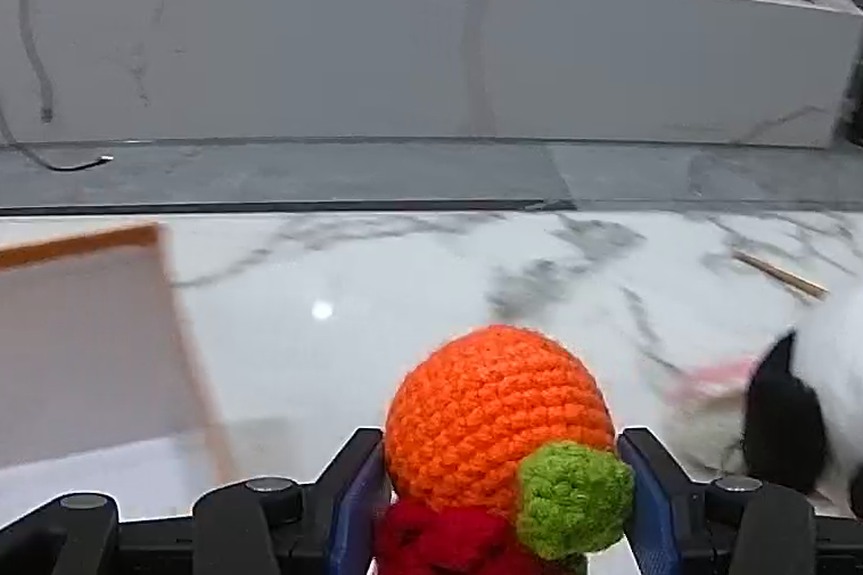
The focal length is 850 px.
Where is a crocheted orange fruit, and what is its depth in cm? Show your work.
Location: (501, 393)
Opposite edges: (397, 490), (578, 361)
Size in the image = √((578 − 397)² + (490 − 361)²) = 222 px
Physical size ≈ 3.7 cm
Distance from the camera = focal length × physical size / size in the image = 850 × 3.7 / 222 = 14.2 cm
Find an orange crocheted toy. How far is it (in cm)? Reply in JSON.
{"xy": [507, 481], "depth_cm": 12.7}
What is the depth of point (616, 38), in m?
1.43
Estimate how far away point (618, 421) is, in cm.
41.2
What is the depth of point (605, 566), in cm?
33.9
